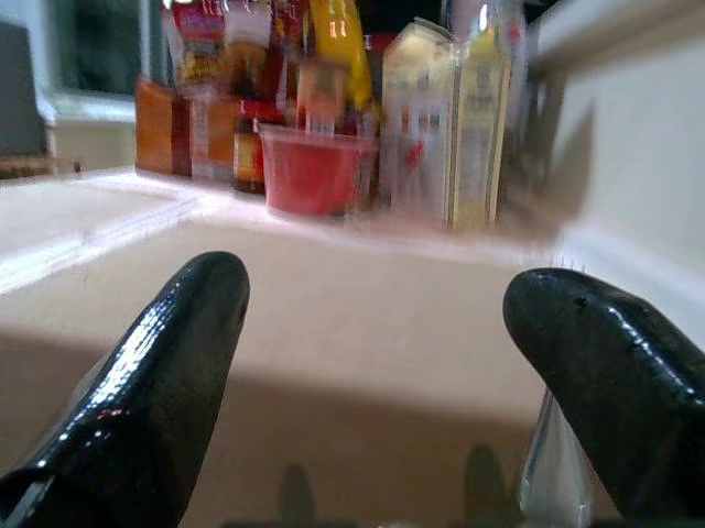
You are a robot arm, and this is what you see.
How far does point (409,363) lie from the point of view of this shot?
~201 millimetres
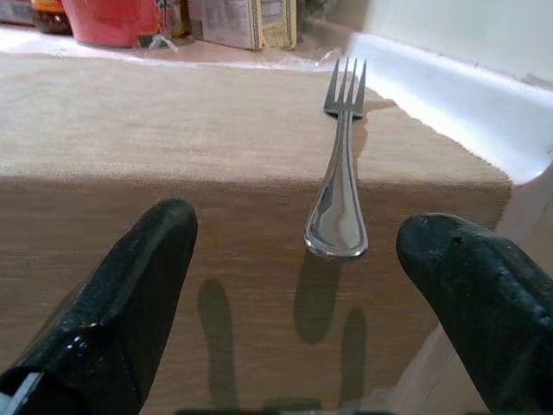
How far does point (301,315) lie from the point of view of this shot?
~182 millimetres
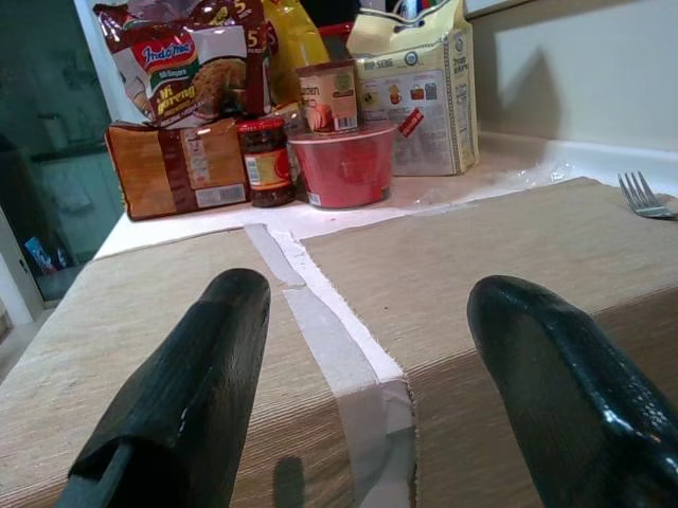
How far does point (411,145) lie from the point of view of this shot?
~604 millimetres
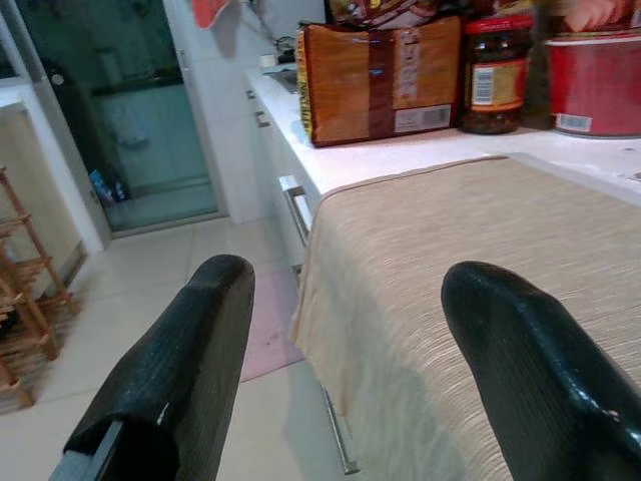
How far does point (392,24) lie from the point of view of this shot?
~422 millimetres
